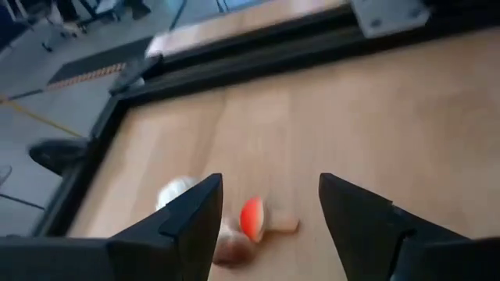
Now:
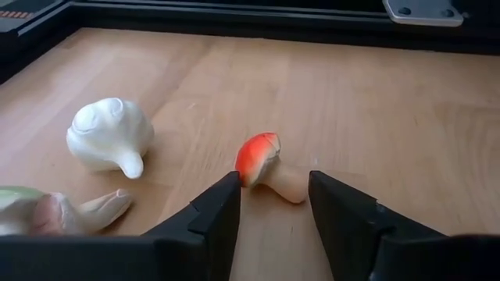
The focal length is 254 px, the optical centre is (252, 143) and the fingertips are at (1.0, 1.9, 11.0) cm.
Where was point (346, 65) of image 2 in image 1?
[336, 82]
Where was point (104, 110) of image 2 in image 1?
[175, 192]
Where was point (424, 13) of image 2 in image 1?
[393, 19]
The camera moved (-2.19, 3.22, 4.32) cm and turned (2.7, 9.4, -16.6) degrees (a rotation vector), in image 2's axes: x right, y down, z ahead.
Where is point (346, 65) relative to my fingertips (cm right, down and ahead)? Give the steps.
In image 1: (336, 82)
Lens distortion: small
Corrected for the turn = (336, 82) rotated by (-2.7, -9.4, 16.6) degrees = (303, 116)
Parallax in y = 116 - 65 = 51 px
Pixels from centre = 116 - 143 = -27 px
Depth = (focal length * move down - pixels from centre * move ahead) / parallax = (254 * 3.22 - (-27) * 4.32) / 51 = (817.88 - (-116.64)) / 51 = 934.52 / 51 = 18.3 cm
Right of the camera ≈ 6.9 cm
Down from the camera ≈ -5.7 cm
Offset = (right, down, depth) - fingertips = (6.9, -5.7, 18.3) - (1.0, 1.9, 11.0) = (5.9, -7.6, 7.3) cm
Between the fingers? no
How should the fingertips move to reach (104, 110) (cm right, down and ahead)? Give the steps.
In image 1: (175, 192)
Lens distortion: small
Corrected for the turn = (175, 192) rotated by (-2.7, -9.4, 16.6) degrees = (112, 176)
Parallax in y = 176 - 110 = 66 px
Pixels from centre = 176 - 143 = 33 px
Depth = (focal length * move down - pixels from centre * move ahead) / parallax = (254 * 3.22 - 33 * 4.32) / 66 = (817.88 - 142.56) / 66 = 675.32 / 66 = 10.2 cm
Right of the camera = (x - centre x) * depth / focal length = (104 - 252) * 10.2 / 254 = -5.9 cm
Down from the camera = (y - centre y) * depth / focal length = (110 - 143) * 10.2 / 254 = -1.3 cm
Offset = (right, down, depth) - fingertips = (-5.9, -1.3, 10.2) - (1.0, 1.9, 11.0) = (-6.9, -3.2, -0.8) cm
Between the fingers? no
